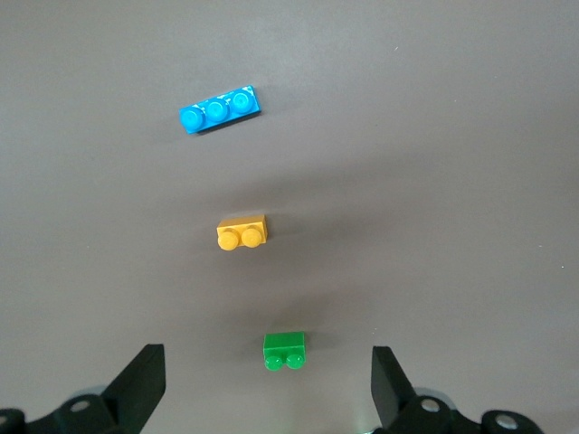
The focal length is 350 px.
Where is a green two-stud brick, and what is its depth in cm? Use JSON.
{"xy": [284, 348], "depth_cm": 53.0}
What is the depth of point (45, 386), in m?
0.589
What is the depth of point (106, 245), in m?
0.513
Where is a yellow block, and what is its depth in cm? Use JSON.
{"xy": [242, 231], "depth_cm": 47.1}
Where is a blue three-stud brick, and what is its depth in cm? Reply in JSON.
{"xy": [236, 104], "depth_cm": 41.2}
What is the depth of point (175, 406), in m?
0.607
